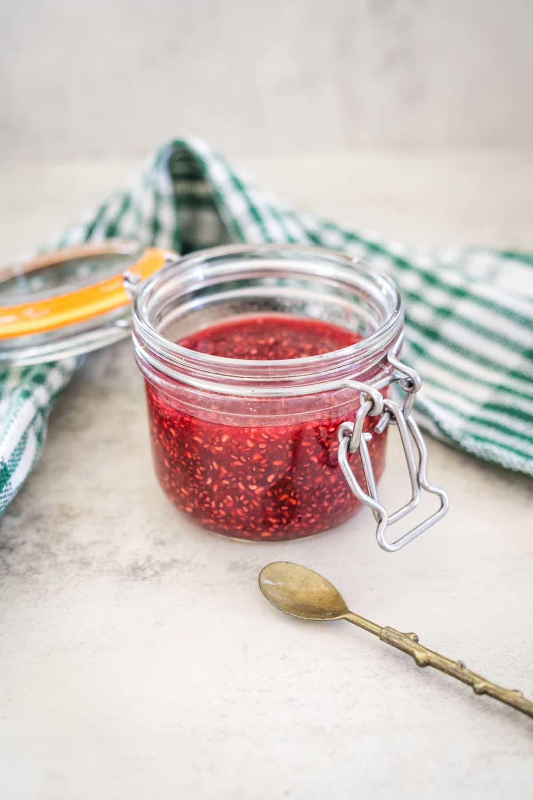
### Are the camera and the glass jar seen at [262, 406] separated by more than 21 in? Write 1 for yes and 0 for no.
0

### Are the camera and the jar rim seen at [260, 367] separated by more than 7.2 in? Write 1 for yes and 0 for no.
1

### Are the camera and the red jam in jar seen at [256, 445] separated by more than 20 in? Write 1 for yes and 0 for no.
0

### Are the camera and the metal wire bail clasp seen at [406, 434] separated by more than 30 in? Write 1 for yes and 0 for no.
0

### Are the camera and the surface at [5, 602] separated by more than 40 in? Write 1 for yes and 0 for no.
0

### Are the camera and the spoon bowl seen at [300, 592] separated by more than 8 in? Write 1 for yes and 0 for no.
1

